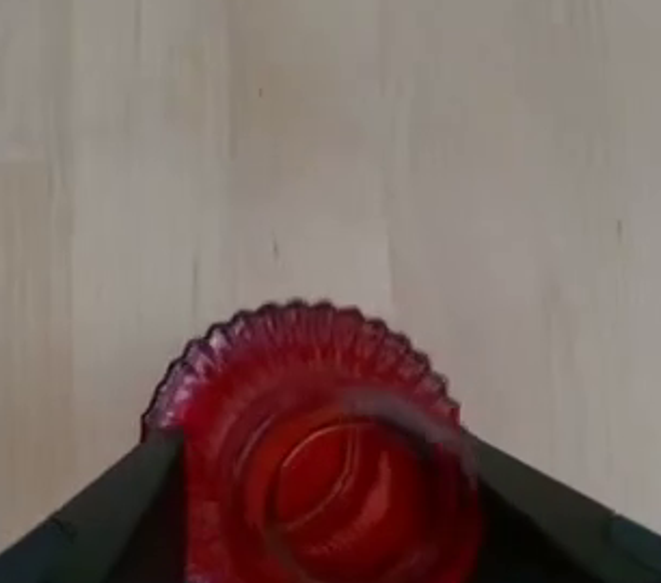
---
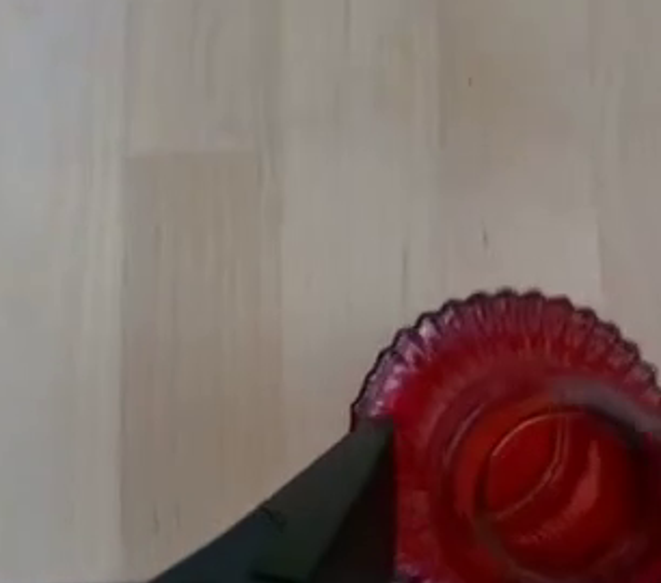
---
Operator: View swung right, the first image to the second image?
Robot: no
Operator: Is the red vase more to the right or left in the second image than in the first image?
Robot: right
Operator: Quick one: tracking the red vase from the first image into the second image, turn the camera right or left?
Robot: right
